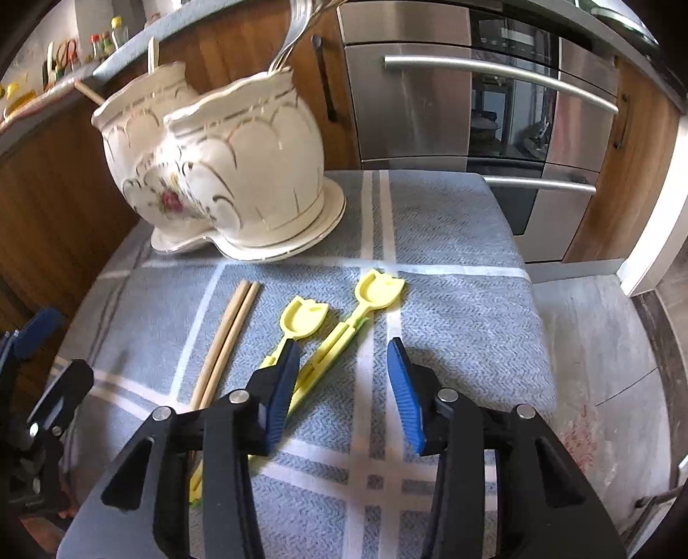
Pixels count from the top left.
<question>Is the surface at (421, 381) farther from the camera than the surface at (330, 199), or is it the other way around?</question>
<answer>The surface at (330, 199).</answer>
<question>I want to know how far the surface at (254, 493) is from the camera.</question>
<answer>~87 mm.</answer>
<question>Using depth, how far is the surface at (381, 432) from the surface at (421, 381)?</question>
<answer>~38 mm.</answer>
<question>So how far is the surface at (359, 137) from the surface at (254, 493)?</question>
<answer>~466 mm.</answer>
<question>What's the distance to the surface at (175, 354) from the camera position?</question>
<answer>~143 mm.</answer>
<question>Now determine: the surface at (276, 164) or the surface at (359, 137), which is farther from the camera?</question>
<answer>The surface at (359, 137).</answer>
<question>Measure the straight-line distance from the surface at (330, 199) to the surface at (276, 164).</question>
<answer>~61 mm.</answer>
